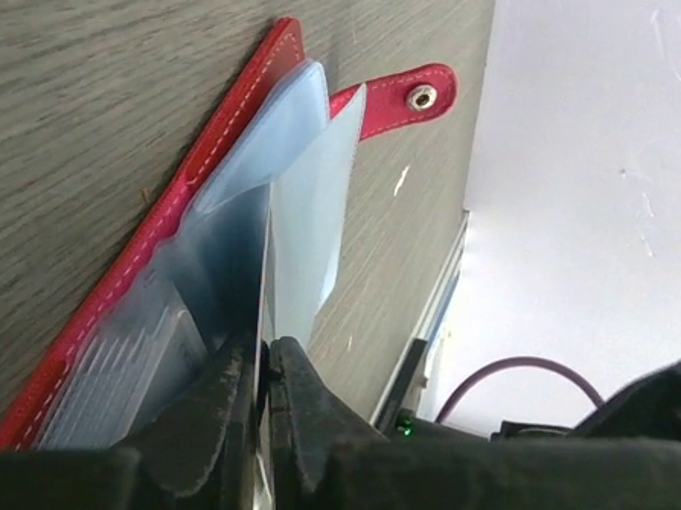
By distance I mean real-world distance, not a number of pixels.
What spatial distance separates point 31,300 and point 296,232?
0.084 m

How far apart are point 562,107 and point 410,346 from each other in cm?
26.3

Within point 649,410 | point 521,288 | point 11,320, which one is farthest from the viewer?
point 521,288

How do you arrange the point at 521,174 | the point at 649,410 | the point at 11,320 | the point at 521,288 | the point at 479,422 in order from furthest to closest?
the point at 479,422 > the point at 521,288 > the point at 521,174 > the point at 649,410 > the point at 11,320

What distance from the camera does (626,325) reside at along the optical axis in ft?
2.255

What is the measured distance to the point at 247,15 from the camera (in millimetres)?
146

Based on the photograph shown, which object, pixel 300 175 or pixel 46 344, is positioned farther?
pixel 300 175

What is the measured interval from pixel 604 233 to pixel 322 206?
1.734 feet

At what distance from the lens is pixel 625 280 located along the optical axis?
66.5cm

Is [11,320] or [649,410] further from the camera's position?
[649,410]

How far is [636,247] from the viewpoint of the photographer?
2.117 feet

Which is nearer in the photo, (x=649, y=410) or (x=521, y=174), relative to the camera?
(x=649, y=410)

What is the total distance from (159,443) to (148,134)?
2.40 inches

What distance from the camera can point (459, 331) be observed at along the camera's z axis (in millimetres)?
757

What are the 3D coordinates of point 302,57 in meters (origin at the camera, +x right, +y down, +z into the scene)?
(-0.011, -0.053, 0.177)

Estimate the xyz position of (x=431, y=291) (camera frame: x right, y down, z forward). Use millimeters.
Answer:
(73, 30, 553)

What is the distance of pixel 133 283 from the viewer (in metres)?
0.117

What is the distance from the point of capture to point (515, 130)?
2.039 ft

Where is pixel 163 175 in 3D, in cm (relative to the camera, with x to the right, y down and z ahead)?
(-3.5, -1.5, 12.6)

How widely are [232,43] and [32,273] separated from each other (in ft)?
0.234

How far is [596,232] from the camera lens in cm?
64.9

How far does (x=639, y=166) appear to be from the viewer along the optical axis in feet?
1.994

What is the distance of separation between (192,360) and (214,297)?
0.053ft
